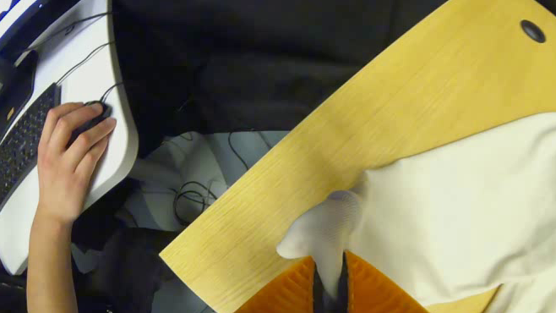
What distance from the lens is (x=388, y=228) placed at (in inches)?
8.64

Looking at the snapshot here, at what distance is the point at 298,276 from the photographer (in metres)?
0.120

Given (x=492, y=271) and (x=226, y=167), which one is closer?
(x=492, y=271)

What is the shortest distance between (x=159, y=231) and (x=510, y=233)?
625 mm

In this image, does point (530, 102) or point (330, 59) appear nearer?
point (530, 102)

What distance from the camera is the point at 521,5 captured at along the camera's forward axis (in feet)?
0.847

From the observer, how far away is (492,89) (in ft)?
0.784

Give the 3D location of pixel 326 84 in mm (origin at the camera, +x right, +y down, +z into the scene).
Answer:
(179, -315, 988)

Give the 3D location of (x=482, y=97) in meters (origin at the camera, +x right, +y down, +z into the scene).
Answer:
(0.232, -0.078, 0.240)

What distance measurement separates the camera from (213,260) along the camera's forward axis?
24.8 cm

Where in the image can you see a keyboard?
(16, 151)

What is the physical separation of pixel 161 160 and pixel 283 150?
1006mm

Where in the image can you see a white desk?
(86, 81)

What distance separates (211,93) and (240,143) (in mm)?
269

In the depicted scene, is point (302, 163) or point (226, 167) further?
point (226, 167)

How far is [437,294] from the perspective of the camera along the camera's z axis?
0.618ft

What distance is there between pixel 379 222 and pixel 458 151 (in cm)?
11.5

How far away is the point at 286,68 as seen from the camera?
2.962 feet

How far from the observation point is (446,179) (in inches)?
8.67
